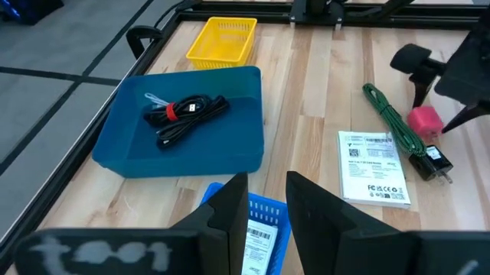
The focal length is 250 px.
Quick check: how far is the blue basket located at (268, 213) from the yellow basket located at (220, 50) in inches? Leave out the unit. 16.9
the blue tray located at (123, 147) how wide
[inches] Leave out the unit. 10.4
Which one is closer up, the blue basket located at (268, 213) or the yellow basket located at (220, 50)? blue basket
